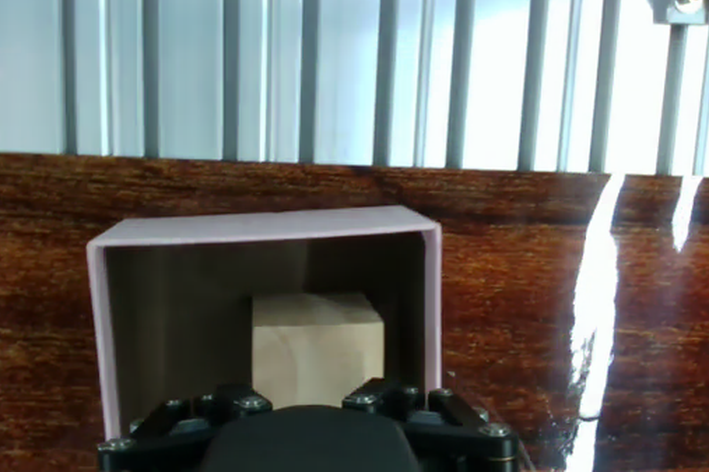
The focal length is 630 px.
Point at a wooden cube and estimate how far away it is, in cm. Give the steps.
Location: (316, 330)
Edges: (252, 350), (383, 350)
Size in the image = 383 − 252 = 131 px
Physical size ≈ 5.9 cm
Distance = focal length × physical size ÷ size in the image = 630 × 5.9 ÷ 131 = 28.4 cm
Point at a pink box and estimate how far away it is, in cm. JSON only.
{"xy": [181, 268], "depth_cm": 33.3}
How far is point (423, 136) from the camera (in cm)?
33.8
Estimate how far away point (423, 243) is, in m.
0.290
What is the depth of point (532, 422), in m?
0.369
